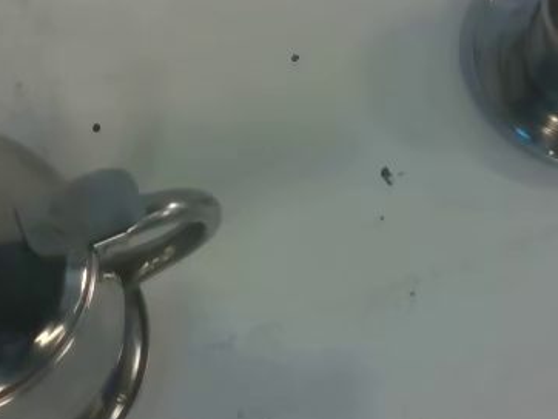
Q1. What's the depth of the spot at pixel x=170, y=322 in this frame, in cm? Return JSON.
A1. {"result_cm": 31.4}

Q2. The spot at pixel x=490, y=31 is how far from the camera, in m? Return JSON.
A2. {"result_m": 0.357}

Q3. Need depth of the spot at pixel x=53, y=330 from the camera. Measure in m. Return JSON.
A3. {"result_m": 0.224}

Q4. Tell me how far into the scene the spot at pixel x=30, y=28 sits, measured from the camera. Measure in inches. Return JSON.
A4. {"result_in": 13.6}

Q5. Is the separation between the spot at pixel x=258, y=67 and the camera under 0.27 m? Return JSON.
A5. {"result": false}

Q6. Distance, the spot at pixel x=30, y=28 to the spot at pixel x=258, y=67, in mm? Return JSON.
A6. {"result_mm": 84}

